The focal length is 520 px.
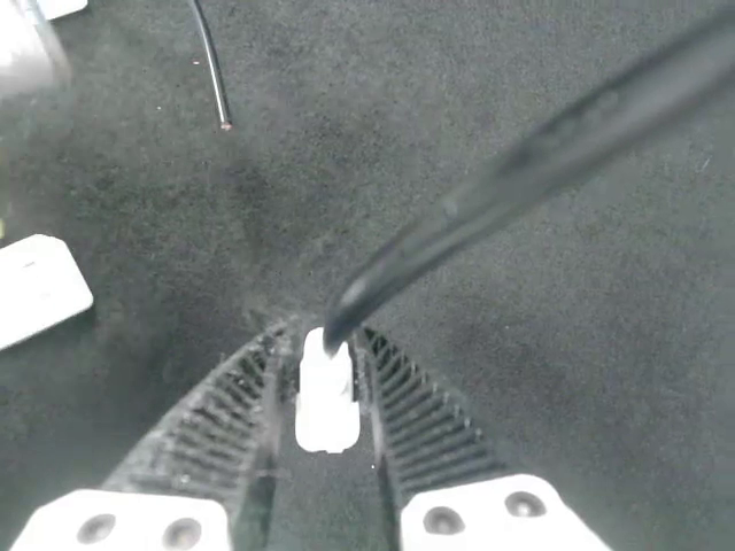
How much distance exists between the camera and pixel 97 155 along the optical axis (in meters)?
0.207

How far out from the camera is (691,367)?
0.233 m

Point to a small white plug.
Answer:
[325, 396]

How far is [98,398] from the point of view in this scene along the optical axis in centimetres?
20.2

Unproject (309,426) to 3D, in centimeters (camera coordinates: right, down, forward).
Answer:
(-1.2, 3.7, 12.1)

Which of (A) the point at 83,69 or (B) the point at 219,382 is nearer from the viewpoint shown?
(B) the point at 219,382

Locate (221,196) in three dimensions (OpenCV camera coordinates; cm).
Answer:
(-5.7, -2.9, 21.2)

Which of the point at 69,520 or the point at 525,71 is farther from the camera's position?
the point at 525,71

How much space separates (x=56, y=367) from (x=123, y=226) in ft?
0.195

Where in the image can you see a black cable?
[540,145]

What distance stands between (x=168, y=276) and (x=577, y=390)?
0.178 meters

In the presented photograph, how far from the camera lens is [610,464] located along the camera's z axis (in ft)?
0.741

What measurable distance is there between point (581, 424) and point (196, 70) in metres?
0.219

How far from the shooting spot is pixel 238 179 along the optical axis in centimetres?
21.3

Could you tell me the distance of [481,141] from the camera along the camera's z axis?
227 millimetres

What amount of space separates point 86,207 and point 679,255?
25.3 centimetres

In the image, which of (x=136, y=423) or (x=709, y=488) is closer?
(x=136, y=423)

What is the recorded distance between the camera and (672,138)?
0.782 ft

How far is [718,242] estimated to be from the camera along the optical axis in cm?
23.8
